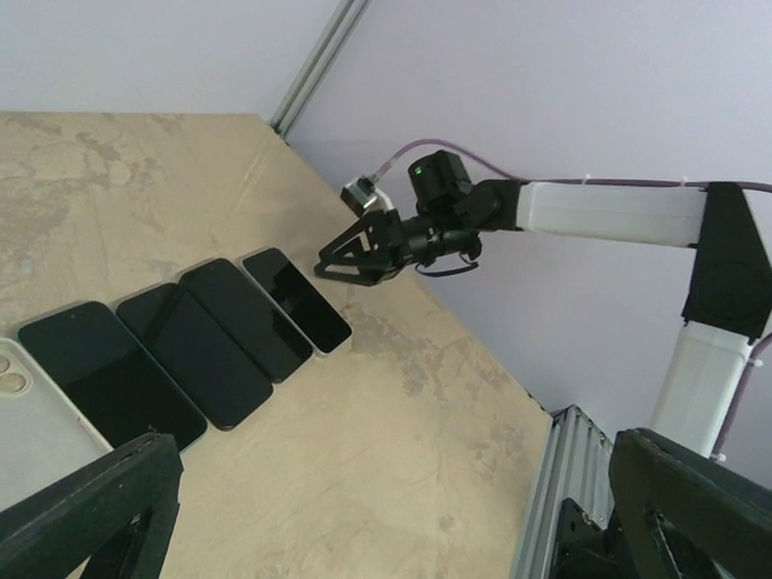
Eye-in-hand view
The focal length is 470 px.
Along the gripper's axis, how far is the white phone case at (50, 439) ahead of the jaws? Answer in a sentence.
The fingertips would draw level with the white phone case after a forward move of 16.5 cm.
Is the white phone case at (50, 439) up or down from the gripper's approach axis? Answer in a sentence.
In gripper coordinates, the vertical direction toward the white phone case at (50, 439) is down.
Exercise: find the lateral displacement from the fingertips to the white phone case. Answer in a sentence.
For the fingers to line up with the white phone case, the hand should shift 22.9 cm to the left.
